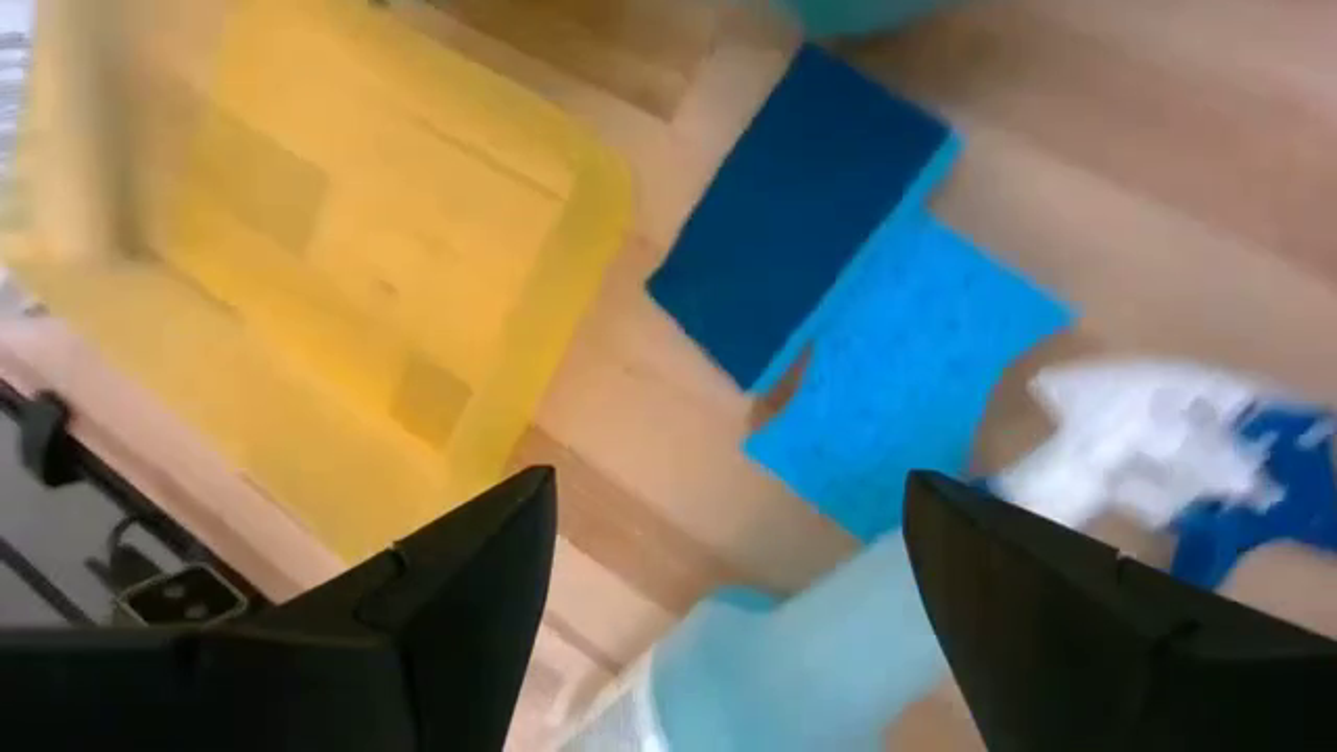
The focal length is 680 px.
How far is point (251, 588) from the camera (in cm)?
37.5
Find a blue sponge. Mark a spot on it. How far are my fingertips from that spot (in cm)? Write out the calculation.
Where the fingertips would meet: at (737, 496), depth ≈ 10.9 cm
Blue sponge: at (941, 316), depth ≈ 21.9 cm
Ahead = object depth − fingertip depth = 21.9 − 10.9 = 11.0 cm
Right of the fingertips ≈ 7.6 cm
Down from the fingertips ≈ -3.9 cm
Straight-line distance = √(ahead² + right² + down²) = √(11.0² + 7.6² + (-3.9)²) = 13.9 cm
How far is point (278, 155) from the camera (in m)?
0.325
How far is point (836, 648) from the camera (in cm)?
21.2
